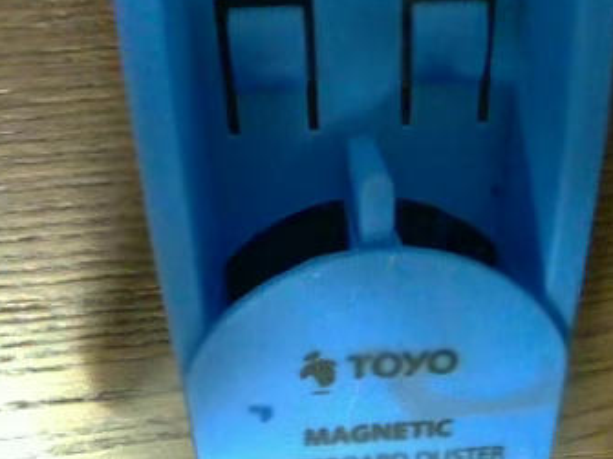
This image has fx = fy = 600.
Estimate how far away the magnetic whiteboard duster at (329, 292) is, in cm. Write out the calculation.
Real size ≈ 5.3 cm
Opposite edges: (163, 292), (577, 292)
Size in the image = 577 - 163 = 414 px
Depth = focal length * real size / size in the image = 600 * 5.3 / 414 = 7.7 cm
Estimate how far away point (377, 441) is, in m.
0.082
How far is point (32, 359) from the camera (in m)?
0.104
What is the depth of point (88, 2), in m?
0.079
